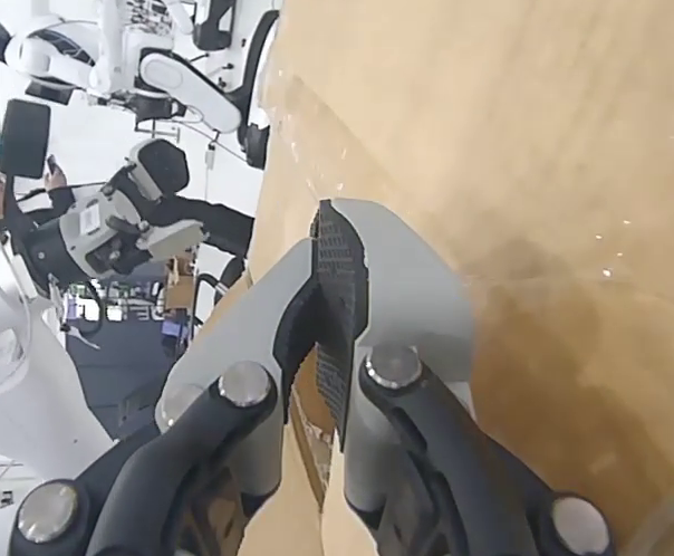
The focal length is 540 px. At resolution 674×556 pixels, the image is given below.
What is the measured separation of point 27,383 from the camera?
0.463m

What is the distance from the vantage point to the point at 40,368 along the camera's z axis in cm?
47.2

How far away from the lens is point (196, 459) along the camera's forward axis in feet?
0.249

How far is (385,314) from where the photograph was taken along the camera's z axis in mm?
97

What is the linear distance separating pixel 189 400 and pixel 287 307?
0.028 m

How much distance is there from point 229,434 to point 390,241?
49 millimetres

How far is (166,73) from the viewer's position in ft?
5.836

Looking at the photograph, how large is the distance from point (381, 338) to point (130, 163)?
0.442 metres

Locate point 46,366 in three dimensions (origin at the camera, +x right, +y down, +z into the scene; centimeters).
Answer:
(-26.2, 8.1, 47.6)

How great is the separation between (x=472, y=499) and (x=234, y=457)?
0.035m

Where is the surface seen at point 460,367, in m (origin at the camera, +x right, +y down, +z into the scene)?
(0.021, 0.016, 0.097)

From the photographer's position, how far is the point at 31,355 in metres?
0.461

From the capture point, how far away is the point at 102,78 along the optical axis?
5.602 ft

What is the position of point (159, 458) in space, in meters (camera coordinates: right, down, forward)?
(-0.025, 0.025, 0.075)

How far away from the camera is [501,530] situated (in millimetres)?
66

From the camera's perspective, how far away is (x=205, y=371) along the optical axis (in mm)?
94

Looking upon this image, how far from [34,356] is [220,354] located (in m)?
0.444
